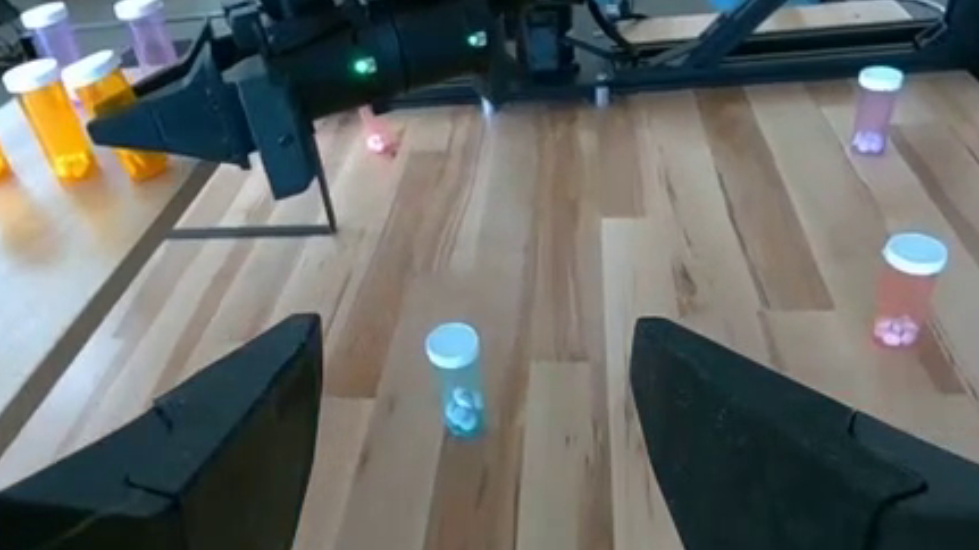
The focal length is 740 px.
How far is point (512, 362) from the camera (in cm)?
43.8
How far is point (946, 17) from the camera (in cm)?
62.5
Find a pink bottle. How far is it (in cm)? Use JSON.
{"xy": [882, 80], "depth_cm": 52.1}
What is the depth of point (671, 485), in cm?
9.4
